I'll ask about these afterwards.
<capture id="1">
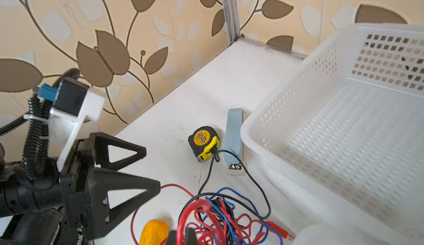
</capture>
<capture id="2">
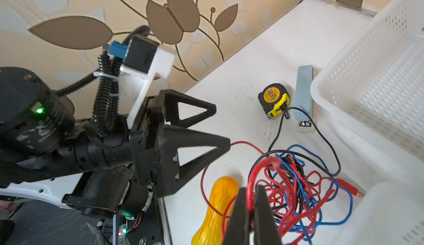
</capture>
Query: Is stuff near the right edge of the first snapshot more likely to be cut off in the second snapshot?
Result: Yes.
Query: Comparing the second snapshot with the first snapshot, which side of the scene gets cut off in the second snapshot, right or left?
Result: Right.
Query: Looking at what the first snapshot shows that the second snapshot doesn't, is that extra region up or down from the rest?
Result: Up.
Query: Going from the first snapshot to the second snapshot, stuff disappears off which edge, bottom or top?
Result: Top.
